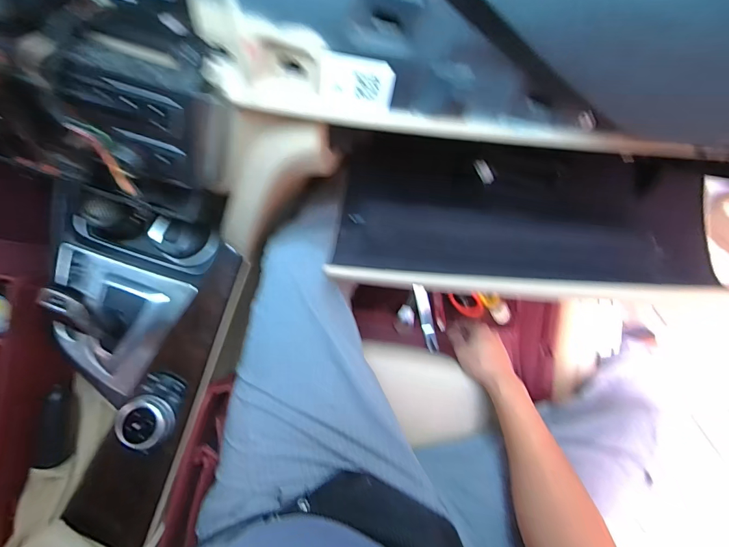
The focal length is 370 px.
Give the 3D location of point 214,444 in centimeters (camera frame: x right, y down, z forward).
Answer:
(-21.0, 24.0, 52.5)

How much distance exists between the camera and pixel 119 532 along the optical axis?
0.464m

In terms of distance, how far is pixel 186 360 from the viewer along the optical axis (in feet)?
1.605

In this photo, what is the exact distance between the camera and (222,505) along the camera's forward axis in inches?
19.05

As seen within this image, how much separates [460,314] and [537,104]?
0.591 m

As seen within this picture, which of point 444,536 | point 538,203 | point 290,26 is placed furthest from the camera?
point 538,203

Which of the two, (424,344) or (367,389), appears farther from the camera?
(424,344)

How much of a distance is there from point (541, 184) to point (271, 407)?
450mm

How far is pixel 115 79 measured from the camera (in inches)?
11.14

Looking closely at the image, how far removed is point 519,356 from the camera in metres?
0.802

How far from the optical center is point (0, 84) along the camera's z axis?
0.951ft

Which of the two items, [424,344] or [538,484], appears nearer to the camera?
[538,484]

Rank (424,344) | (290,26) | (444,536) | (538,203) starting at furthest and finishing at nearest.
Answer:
(424,344), (538,203), (444,536), (290,26)

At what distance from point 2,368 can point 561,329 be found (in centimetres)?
89.6

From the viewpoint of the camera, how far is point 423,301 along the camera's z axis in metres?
0.823

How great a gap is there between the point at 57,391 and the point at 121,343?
119mm

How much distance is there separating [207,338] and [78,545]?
26.3cm

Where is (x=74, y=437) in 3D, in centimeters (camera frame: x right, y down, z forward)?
(-42.2, 23.9, 54.6)

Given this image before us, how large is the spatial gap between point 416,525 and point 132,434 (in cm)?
35.0

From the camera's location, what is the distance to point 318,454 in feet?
1.528

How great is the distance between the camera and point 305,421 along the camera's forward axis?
1.516ft

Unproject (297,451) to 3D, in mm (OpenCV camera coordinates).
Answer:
(-82, 219, 462)

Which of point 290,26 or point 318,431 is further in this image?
point 318,431
